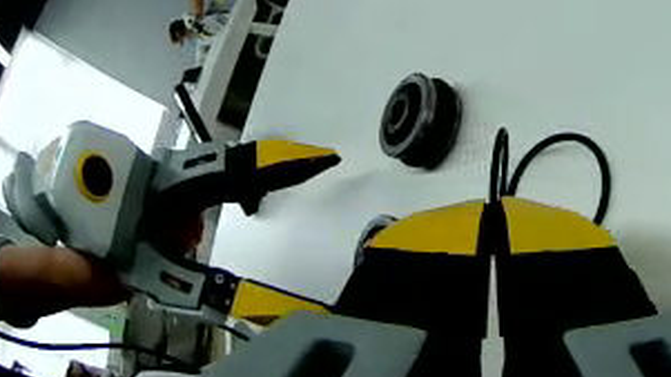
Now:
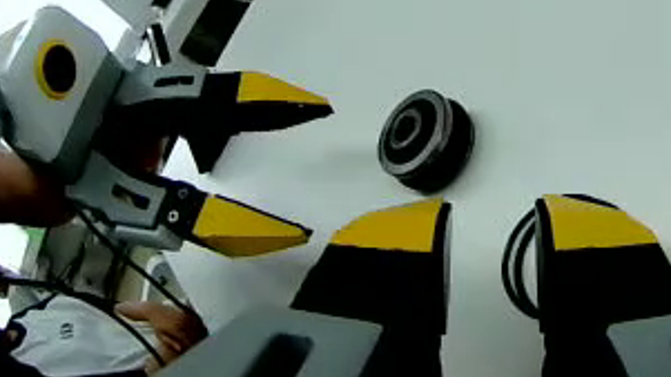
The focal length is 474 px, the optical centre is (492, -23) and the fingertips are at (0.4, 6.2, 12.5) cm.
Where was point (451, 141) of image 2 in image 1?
[437, 115]
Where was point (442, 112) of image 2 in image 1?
[426, 90]
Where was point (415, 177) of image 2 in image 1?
[411, 153]
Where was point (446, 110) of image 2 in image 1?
[430, 87]
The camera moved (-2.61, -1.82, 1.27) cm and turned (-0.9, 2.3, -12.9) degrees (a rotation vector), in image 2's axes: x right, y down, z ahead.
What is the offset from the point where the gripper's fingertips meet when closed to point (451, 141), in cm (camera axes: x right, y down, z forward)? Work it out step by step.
Same point in image 1: (437, 115)
Lens distortion: small
With the camera's turn undone = (437, 115) rotated by (0.9, -2.3, 12.9) degrees = (389, 90)
Parallax in x = 389 - 451 = -62 px
Pixels from centre = 389 - 492 = -103 px
Depth = (focal length × move right - pixels from centre × move ahead) / parallax = (474 × (-2.61) - (-103) × 1.27) / (-62) = (-1237.14 - (-130.81)) / (-62) = -1106.33 / (-62) = 17.8 cm
Right of the camera ≈ -1.7 cm
Down from the camera ≈ 6.5 cm
From the fingertips = (right, down, depth) - fingertips = (-1.7, 6.5, 17.8) - (0.4, 6.2, 12.5) = (-2.1, 0.3, 5.3) cm
Between the fingers? no
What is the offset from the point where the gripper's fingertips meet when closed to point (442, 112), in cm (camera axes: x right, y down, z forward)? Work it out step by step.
Same point in image 1: (426, 90)
Lens distortion: small
With the camera's turn undone = (426, 90) rotated by (0.9, -2.3, 12.9) degrees = (384, 63)
Parallax in x = 384 - 442 = -58 px
Pixels from centre = 384 - 492 = -108 px
Depth = (focal length × move right - pixels from centre × move ahead) / parallax = (474 × (-2.61) - (-108) × 1.27) / (-58) = (-1237.14 - (-137.16)) / (-58) = -1099.98 / (-58) = 19.0 cm
Right of the camera ≈ -2.1 cm
Down from the camera ≈ 5.6 cm
From the fingertips = (right, down, depth) - fingertips = (-2.1, 5.6, 19.0) - (0.4, 6.2, 12.5) = (-2.5, -0.6, 6.5) cm
Between the fingers? no
